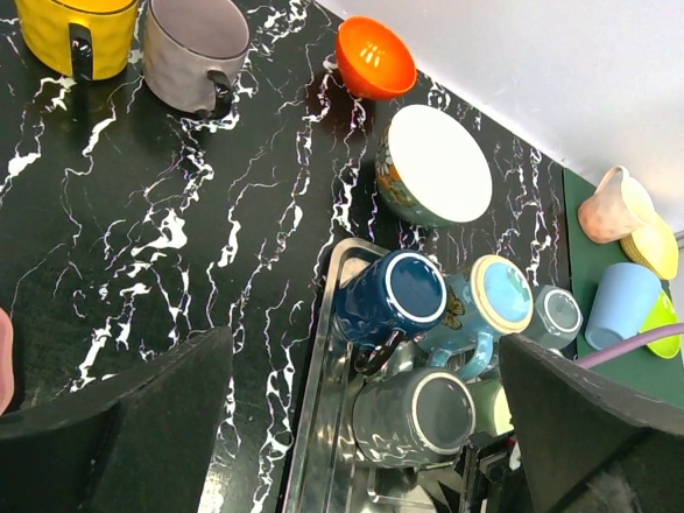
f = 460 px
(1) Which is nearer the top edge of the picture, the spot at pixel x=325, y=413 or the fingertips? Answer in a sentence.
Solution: The fingertips are closer to the top edge than the spot at pixel x=325, y=413.
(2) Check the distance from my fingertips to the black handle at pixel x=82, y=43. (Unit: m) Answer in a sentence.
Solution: The separation between the fingertips and the black handle at pixel x=82, y=43 measures 0.366 meters.
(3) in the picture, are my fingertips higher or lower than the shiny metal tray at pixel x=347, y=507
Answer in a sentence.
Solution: The fingertips are higher in the picture.
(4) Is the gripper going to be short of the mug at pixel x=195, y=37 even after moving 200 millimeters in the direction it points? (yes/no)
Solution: Yes.
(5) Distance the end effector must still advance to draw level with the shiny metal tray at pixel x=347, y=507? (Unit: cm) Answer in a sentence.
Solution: Along the gripper's pointing direction, the shiny metal tray at pixel x=347, y=507 lies ahead of the fingertips by 3.0 centimeters.
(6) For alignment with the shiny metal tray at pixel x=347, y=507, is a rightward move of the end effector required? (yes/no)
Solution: No.
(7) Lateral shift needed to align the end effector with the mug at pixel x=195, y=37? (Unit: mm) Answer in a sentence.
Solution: To be in line with the mug at pixel x=195, y=37, the fingertips should slide 161 millimeters left.
